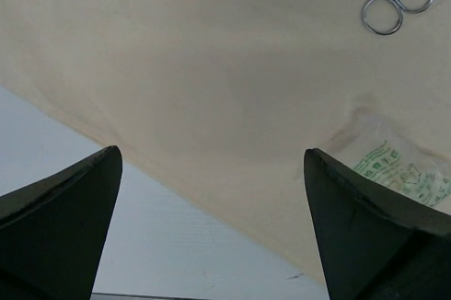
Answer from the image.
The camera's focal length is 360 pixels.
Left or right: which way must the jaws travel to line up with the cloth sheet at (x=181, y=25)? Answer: Left.
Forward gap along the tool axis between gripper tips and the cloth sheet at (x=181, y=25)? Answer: ~14.9cm.
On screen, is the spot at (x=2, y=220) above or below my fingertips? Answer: Below.
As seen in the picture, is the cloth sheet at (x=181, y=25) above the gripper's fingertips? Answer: Yes.
